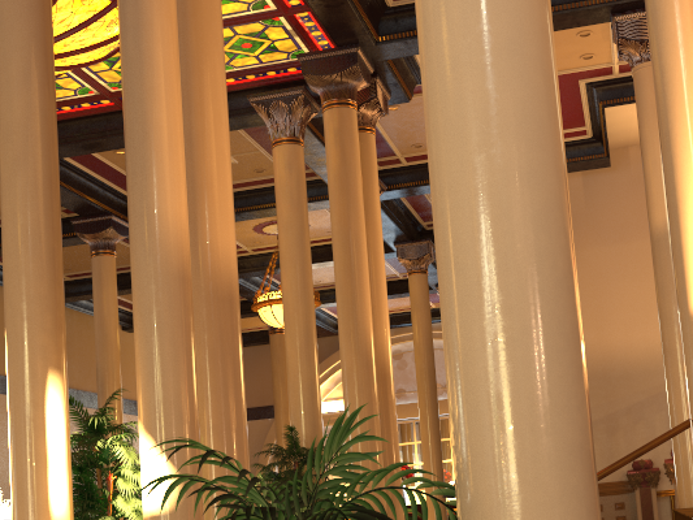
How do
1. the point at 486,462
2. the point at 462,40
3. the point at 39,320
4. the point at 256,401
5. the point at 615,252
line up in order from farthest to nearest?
the point at 256,401 > the point at 615,252 > the point at 39,320 > the point at 462,40 > the point at 486,462

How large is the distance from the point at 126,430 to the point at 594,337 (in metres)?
10.2

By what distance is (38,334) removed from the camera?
22.5ft

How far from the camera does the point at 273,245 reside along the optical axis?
20.6 meters

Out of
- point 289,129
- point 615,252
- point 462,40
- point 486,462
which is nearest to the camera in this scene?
point 486,462

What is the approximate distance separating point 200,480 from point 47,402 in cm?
400

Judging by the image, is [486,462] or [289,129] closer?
[486,462]

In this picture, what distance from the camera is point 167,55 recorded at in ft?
23.2

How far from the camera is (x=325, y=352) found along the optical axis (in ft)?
96.1

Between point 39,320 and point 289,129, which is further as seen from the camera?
point 289,129

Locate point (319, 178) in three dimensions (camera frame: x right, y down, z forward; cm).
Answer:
(-38, -118, 1695)

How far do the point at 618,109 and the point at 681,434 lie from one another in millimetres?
6113

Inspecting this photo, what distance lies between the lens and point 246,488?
9.73ft

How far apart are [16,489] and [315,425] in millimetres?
5703

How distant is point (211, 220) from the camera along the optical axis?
300 inches

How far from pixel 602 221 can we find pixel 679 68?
10.1 metres

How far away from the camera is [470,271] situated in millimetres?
2719

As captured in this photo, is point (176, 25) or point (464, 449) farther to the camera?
point (176, 25)

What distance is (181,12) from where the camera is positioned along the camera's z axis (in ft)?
26.1

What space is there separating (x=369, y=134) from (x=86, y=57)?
10.1 ft

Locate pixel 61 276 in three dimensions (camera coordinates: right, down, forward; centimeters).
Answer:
(-172, 11, 708)

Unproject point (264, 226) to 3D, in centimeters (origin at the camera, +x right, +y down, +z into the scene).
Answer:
(-135, -54, 1940)

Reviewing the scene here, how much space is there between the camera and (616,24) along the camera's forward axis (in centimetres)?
1146
